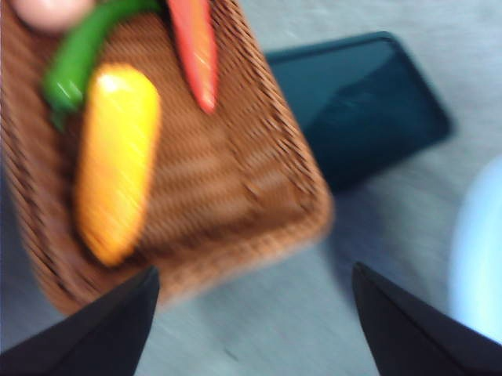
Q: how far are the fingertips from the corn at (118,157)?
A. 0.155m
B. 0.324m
A
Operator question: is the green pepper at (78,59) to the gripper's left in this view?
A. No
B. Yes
B
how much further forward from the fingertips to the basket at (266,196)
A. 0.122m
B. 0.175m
B
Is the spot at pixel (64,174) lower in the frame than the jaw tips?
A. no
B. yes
A
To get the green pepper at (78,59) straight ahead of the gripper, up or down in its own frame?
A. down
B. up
B
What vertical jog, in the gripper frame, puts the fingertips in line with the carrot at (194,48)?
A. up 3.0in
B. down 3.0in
A
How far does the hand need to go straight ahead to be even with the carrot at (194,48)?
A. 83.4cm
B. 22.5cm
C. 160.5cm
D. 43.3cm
B
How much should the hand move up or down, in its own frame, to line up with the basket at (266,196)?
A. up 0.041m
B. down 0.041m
B
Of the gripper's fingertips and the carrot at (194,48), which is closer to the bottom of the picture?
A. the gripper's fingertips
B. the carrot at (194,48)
A
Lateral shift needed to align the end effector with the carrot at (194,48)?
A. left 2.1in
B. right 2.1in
A
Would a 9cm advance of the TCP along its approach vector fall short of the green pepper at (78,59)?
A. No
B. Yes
B
